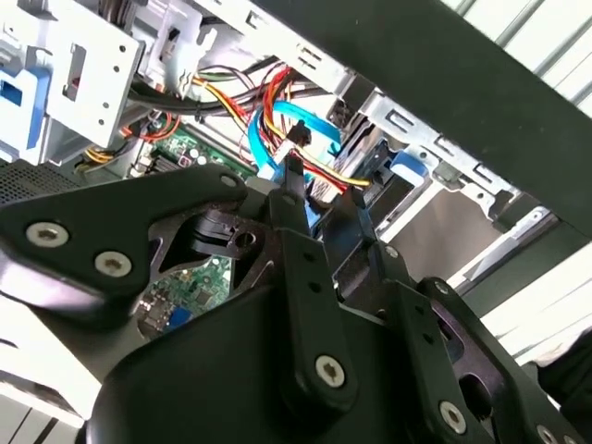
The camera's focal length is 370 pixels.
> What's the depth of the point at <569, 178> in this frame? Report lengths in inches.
I'd say 6 inches.
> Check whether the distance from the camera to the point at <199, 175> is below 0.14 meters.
yes
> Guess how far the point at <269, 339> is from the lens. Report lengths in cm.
It's 7 centimeters away.
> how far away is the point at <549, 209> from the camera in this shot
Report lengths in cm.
Depth: 16 centimeters.
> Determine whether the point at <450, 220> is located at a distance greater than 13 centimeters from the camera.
yes
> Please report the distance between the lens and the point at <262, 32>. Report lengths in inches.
I'd estimate 6 inches.
